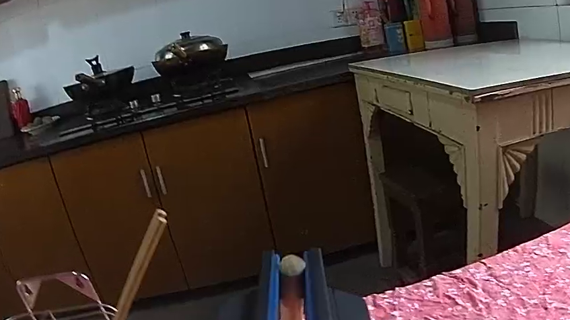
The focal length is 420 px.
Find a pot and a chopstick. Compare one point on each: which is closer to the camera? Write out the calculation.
Pot: at (190, 55), depth ≈ 150.2 cm
Chopstick: at (130, 294), depth ≈ 28.4 cm
Compare the depths: 28.4 < 150.2
Answer: chopstick
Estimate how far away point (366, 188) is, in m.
1.575
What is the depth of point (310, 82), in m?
1.419
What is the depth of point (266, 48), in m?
1.903
